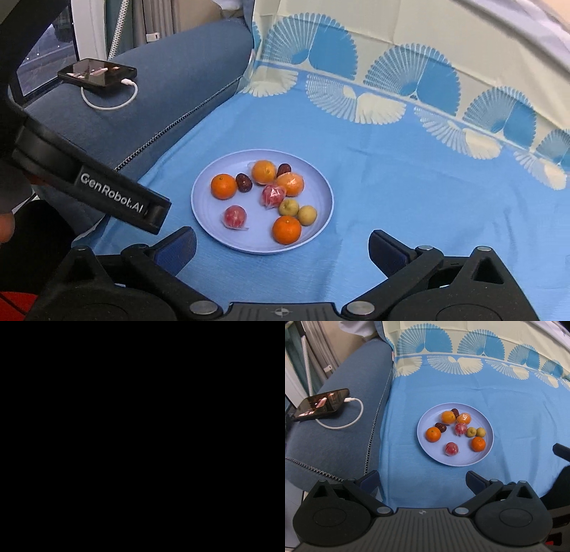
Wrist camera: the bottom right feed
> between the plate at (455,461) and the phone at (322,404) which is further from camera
The plate.
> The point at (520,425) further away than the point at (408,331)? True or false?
False.
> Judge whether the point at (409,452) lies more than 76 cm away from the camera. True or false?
False.
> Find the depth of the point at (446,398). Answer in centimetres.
Approx. 42.3 cm.
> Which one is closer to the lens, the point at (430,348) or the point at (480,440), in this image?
The point at (480,440).
